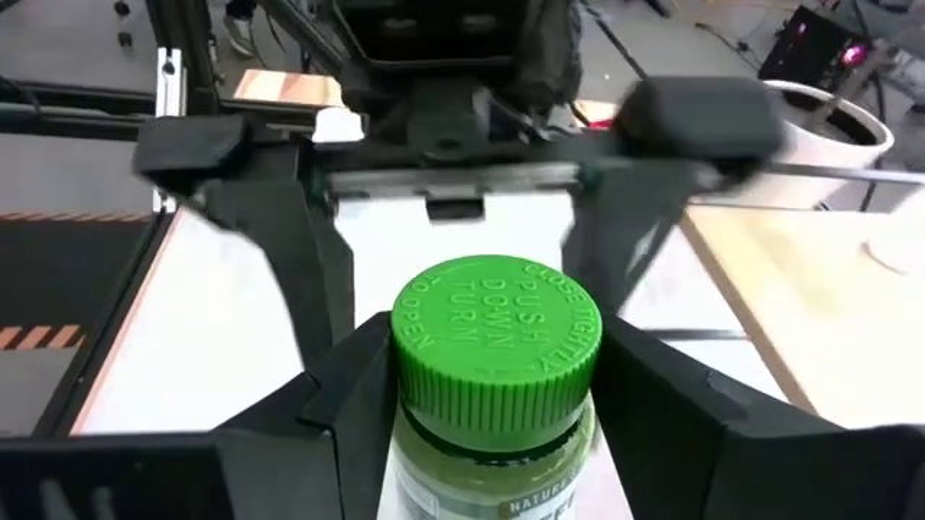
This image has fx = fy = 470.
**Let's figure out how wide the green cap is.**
0.036 metres

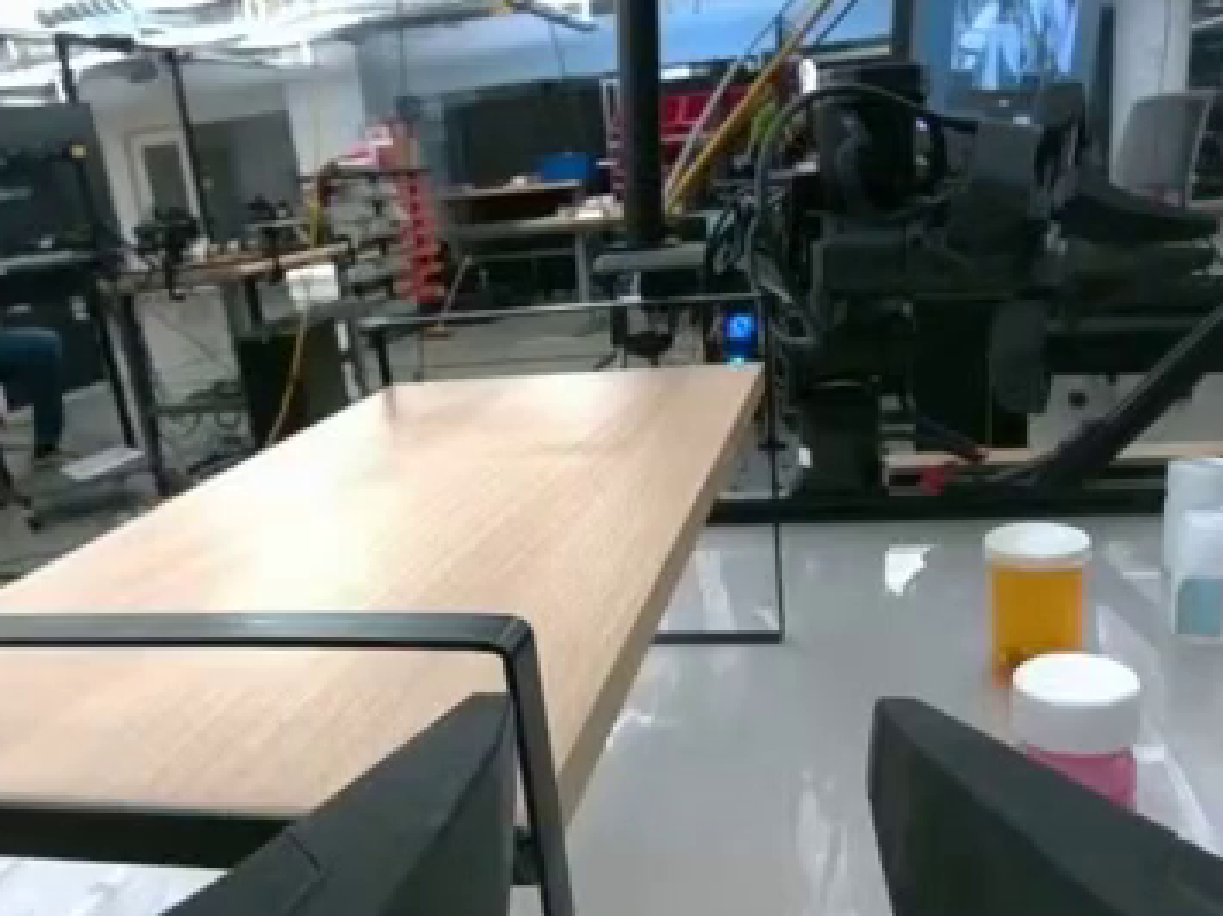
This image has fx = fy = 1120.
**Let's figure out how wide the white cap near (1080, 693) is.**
0.037 metres

